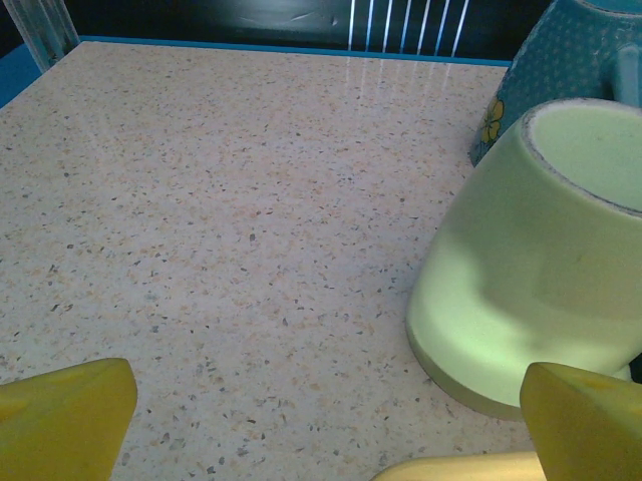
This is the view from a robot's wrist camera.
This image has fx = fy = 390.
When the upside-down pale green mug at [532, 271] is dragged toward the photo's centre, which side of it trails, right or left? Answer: right
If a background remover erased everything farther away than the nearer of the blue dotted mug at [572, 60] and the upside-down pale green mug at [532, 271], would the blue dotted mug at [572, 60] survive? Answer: no
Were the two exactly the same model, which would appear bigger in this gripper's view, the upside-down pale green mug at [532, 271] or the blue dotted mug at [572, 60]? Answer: the upside-down pale green mug
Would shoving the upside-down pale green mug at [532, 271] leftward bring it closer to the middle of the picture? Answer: yes
